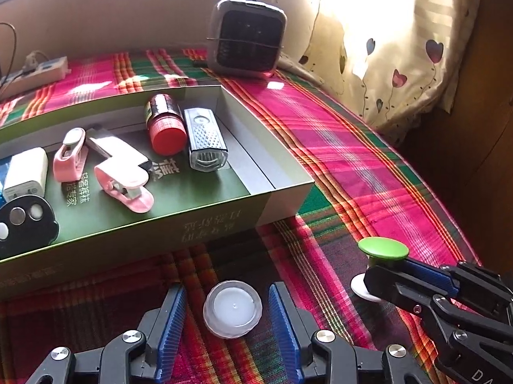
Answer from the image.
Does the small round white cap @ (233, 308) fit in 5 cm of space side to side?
Yep
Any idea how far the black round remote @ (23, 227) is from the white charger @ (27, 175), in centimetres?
Between the black round remote @ (23, 227) and the white charger @ (27, 175), the distance is 4.6 cm.
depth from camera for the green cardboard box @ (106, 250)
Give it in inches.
From the viewpoint of this photo, the green cardboard box @ (106, 250) is 4.3 in away.
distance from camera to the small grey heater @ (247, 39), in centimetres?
Along the camera's viewing axis, the small grey heater @ (247, 39) is 29.3 cm out.
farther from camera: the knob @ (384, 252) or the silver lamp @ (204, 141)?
Seen from the camera, of the knob @ (384, 252) and the silver lamp @ (204, 141) the further one is the silver lamp.
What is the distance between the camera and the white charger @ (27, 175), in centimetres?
From the lens, the white charger @ (27, 175) is about 12.8 cm away.
